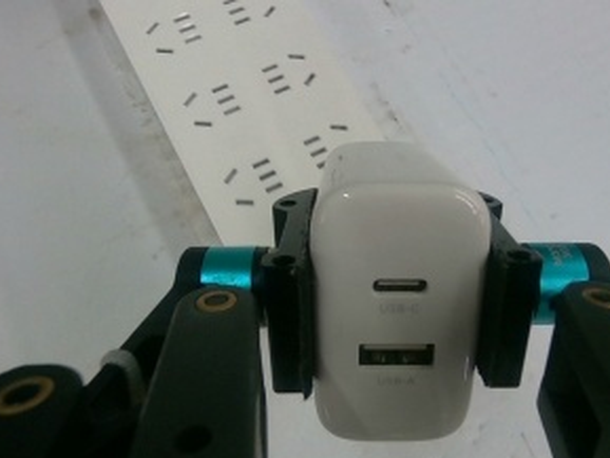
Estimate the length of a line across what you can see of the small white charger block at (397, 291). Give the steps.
True span ≈ 3.2 cm
Edges: (317, 291), (482, 291)
Span in pixels = 482 − 317 = 165 px
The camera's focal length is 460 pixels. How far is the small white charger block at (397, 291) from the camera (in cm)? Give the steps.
Distance = focal length × true span ÷ span in pixels = 460 × 3.2 ÷ 165 = 8.9 cm
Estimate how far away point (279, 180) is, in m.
0.20
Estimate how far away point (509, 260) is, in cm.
8.3
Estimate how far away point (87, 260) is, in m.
0.21
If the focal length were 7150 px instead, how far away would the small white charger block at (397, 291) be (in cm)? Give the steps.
Distance = focal length × true span ÷ span in pixels = 7150 × 3.2 ÷ 165 = 138.7 cm
